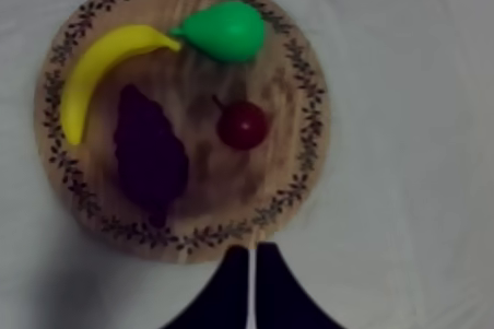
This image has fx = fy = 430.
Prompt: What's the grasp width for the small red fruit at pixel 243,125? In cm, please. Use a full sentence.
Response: The small red fruit at pixel 243,125 measures 4.8 cm across.

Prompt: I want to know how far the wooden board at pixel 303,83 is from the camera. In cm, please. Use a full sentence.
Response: The wooden board at pixel 303,83 has a depth from the camera of 45.0 cm.

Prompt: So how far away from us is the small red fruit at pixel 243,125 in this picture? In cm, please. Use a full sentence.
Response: Relative to the camera, the small red fruit at pixel 243,125 sits at a depth of 39.4 cm.

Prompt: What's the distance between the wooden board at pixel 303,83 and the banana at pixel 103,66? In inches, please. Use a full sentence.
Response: The estimated distance from the banana at pixel 103,66 to the wooden board at pixel 303,83 is 8.2 in.

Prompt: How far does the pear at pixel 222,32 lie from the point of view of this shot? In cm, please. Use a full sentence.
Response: Seen from the camera, the pear at pixel 222,32 lies at a depth of 38.3 cm.

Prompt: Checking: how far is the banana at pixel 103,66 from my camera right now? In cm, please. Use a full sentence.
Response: The distance between the lens and the banana at pixel 103,66 is 37.3 cm.

